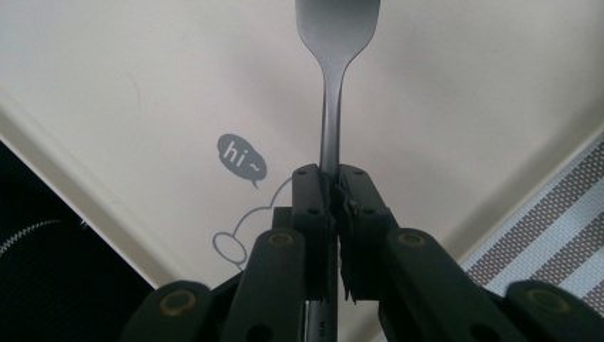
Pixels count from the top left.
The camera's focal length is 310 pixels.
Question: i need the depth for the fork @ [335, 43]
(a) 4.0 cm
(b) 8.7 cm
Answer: b

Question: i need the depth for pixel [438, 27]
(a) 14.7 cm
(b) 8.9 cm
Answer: a

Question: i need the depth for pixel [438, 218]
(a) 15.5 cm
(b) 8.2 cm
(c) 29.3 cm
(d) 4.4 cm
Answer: a

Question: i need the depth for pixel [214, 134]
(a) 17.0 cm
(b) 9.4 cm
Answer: a

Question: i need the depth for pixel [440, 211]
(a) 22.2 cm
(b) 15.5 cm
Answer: b

